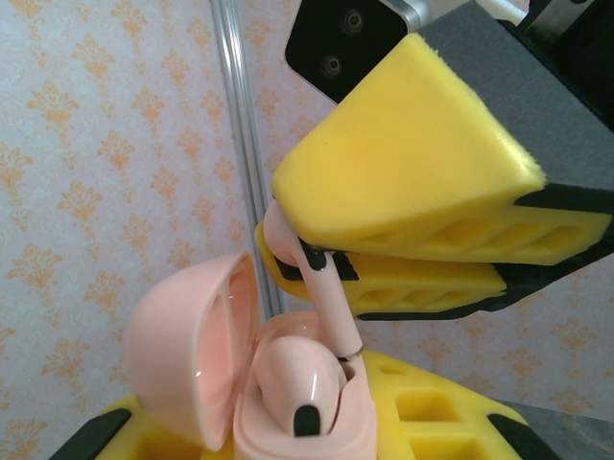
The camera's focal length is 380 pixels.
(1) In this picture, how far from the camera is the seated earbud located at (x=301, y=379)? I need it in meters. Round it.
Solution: 0.06 m.
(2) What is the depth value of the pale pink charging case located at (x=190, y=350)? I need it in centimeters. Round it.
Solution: 5 cm.
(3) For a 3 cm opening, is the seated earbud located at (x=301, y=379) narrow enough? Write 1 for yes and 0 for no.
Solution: 1
